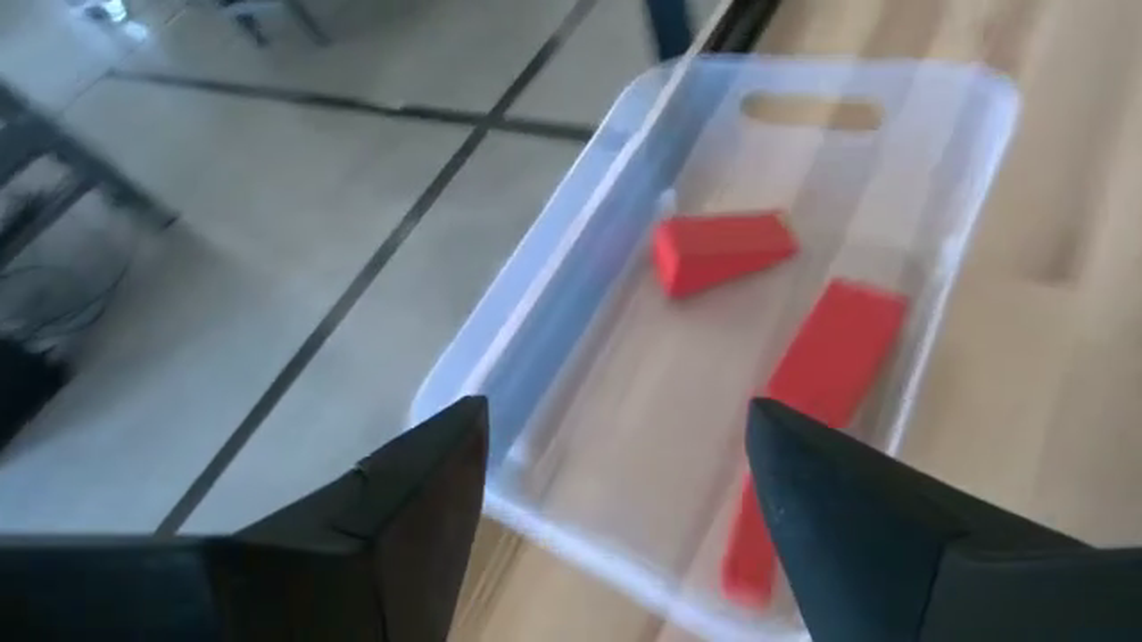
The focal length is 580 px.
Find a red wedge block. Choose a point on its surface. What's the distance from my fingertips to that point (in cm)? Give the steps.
Where the fingertips would meet: pixel (628, 427), depth ≈ 11.0 cm
Red wedge block: pixel (723, 252), depth ≈ 26.1 cm
Ahead = object depth - fingertip depth = 26.1 - 11.0 = 15.1 cm
Right of the fingertips ≈ 5.7 cm
Down from the fingertips ≈ -5.2 cm
Total distance = √(ahead² + right² + down²) = √(15.1² + 5.7² + (-5.2)²) = 17.0 cm
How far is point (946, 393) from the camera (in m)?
0.215
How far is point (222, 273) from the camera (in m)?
2.098
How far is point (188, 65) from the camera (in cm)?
331.1
